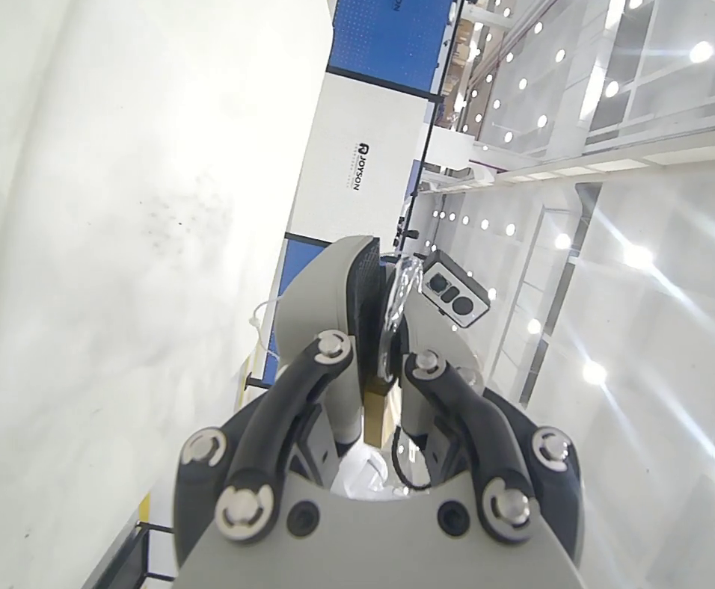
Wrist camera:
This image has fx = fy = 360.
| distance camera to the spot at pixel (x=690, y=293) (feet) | 16.9 |
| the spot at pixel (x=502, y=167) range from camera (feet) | 25.7 |
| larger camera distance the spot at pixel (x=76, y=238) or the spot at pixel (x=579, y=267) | spot at pixel (x=579, y=267) |
